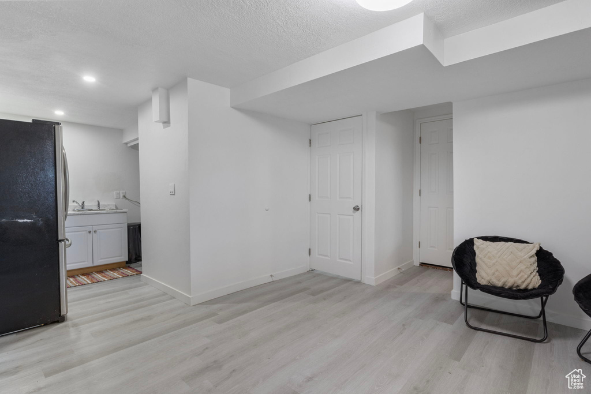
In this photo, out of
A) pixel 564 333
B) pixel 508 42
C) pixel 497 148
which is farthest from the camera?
pixel 497 148

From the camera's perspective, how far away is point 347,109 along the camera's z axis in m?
3.45

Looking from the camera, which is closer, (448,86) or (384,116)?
(448,86)

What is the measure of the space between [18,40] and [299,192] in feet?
9.92

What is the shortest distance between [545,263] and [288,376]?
7.25ft

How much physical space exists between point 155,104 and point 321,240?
8.55 feet

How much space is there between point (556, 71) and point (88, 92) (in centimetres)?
437

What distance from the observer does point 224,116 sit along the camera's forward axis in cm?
328

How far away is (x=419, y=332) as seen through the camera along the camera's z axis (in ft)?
7.93

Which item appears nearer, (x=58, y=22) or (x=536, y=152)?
(x=58, y=22)

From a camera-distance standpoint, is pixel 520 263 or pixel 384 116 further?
pixel 384 116

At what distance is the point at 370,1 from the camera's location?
1656 millimetres

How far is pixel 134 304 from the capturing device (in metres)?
3.05

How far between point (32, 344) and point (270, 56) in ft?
9.54

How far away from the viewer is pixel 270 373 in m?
1.89

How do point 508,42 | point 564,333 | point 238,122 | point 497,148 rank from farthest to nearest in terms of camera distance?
1. point 238,122
2. point 497,148
3. point 564,333
4. point 508,42

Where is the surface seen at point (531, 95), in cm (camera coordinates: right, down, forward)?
(206, -89, 266)

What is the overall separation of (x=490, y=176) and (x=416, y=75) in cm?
128

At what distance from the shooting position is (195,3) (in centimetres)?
185

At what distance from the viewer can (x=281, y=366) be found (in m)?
1.97

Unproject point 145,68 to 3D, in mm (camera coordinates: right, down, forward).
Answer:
(-1359, -1163, 2758)

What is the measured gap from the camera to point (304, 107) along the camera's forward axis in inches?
133

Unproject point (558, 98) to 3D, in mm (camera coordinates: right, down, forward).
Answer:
(2198, -823, 2535)
